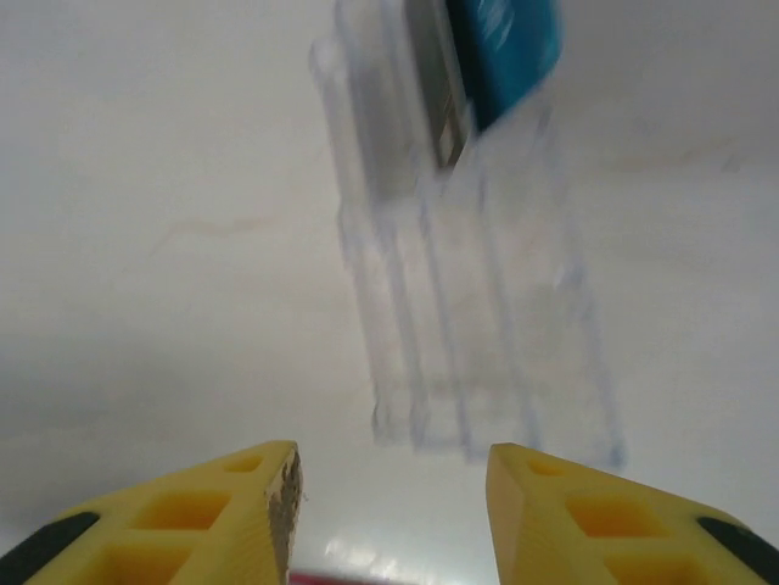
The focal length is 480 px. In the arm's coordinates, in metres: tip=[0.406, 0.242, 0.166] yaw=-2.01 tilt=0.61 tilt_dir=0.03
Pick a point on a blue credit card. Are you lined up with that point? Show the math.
Blue credit card: at (506, 39)
Where the gripper would land if it went straight down: (482, 381)
Gap right in the picture ≈ 0.019 m
Gap up in the picture ≈ 0.114 m
Picture right, in the arm's axes = (cos(yaw), sin(yaw)) = (cos(-2.01), sin(-2.01)) = (-0.425, -0.905)
Picture up, in the arm's axes = (-sin(yaw), cos(yaw)) = (0.905, -0.425)
Move = gap right × picture right + gap up × picture up = 0.019 × (-0.425, -0.905) + 0.114 × (0.905, -0.425) = (0.095, -0.066) m
Goal = tip + move = (0.406, 0.242) + (0.095, -0.066) = (0.501, 0.176) m
Distance to move = √(0.095² + (-0.066)²) = 0.116 m
Lined up (within 0.02 m)? 0.116 ≥ 0.02, so no
